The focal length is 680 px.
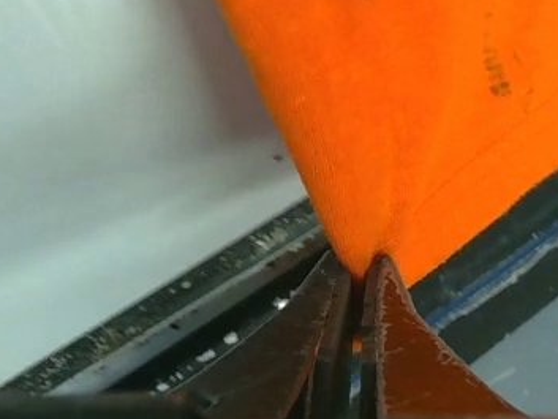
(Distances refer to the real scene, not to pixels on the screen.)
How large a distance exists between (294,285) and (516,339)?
5.95 inches

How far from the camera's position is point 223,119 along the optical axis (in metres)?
0.159

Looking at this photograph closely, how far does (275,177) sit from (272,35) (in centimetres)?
5.6

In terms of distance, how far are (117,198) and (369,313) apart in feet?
0.244

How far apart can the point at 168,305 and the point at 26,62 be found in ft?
0.261

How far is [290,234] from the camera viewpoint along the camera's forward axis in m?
0.195

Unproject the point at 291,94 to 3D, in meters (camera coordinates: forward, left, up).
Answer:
(0.132, -0.003, 0.022)

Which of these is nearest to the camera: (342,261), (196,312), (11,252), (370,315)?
(370,315)

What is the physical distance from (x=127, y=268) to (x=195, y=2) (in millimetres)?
68

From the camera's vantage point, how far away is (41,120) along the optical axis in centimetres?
13.9

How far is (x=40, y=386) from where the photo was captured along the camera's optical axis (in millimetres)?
183

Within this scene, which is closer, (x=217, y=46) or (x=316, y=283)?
(x=316, y=283)

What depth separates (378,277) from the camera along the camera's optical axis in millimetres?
123

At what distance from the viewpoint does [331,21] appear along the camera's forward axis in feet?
0.427

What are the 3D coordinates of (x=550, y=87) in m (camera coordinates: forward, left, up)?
(0.162, -0.069, 0.031)

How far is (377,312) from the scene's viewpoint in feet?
0.349

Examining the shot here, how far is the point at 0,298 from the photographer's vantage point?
0.161m

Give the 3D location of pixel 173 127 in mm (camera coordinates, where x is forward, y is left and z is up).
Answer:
(154, 22, 18)

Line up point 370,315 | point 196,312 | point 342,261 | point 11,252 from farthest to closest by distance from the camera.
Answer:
point 196,312
point 11,252
point 342,261
point 370,315

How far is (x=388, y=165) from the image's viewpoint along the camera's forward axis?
0.140 m

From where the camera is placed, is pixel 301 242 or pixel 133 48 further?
pixel 301 242

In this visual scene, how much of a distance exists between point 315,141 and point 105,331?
0.267ft

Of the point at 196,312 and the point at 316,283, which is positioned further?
the point at 196,312
